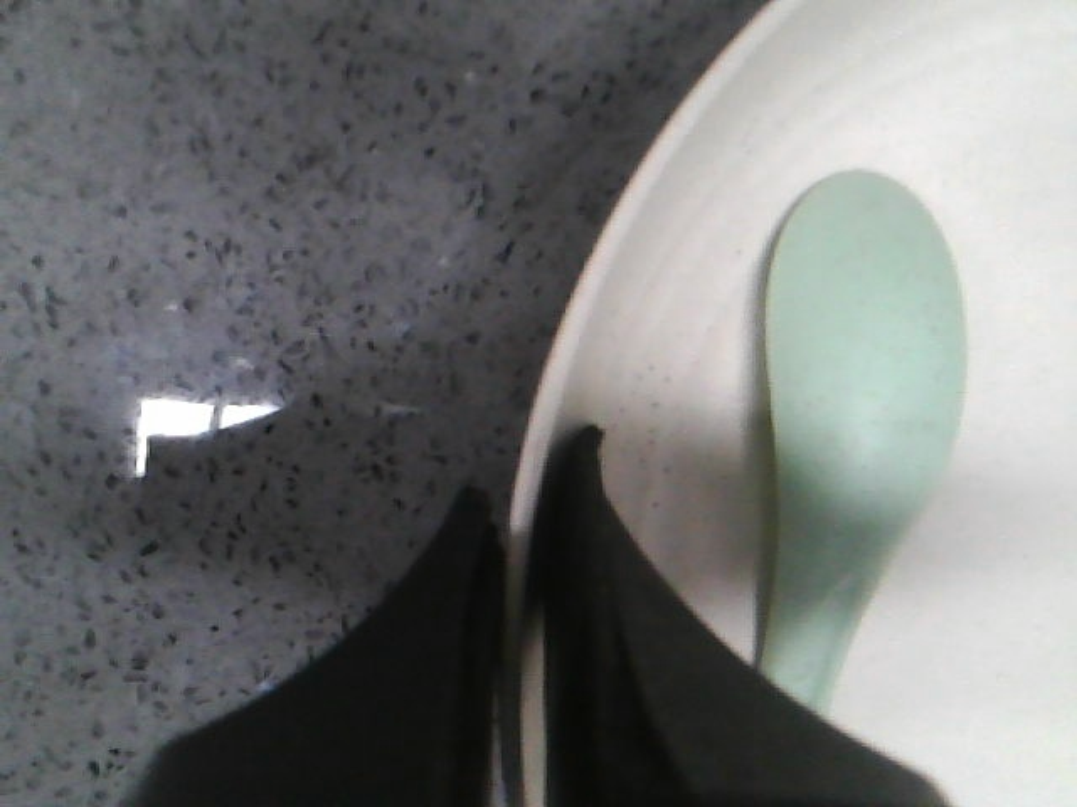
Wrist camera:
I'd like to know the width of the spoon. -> The spoon: about 3.4 centimeters.
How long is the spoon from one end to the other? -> Somewhere around 8.4 centimeters.
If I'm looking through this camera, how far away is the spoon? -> Roughly 15.1 centimeters from the viewpoint.
